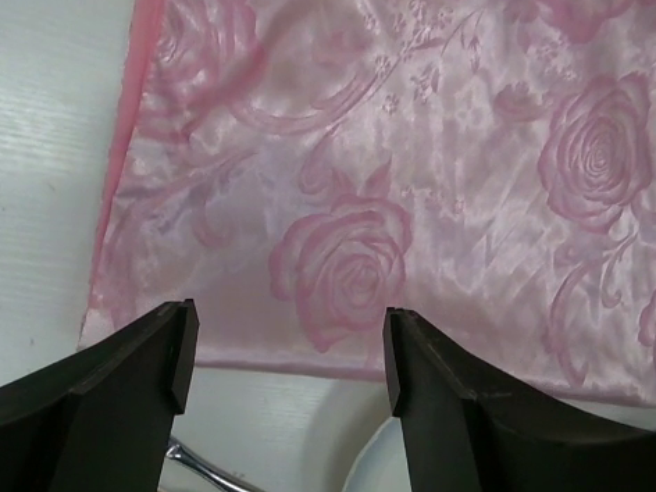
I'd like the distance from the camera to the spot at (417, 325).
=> roughly 13 centimeters
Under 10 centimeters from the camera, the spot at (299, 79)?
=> no
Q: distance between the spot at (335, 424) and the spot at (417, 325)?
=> roughly 32 centimeters
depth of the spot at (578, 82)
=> roughly 43 centimeters
